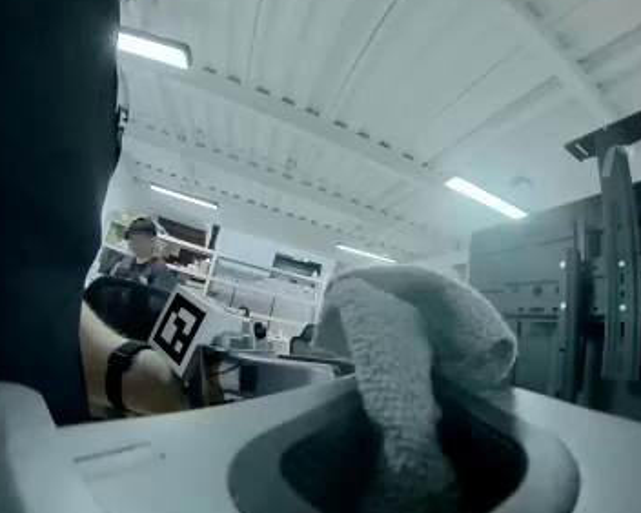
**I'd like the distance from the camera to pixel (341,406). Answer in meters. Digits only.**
0.081

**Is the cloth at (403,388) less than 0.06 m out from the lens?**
No.

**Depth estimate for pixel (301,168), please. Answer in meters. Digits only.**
3.464

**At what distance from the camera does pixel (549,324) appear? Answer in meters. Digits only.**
0.538

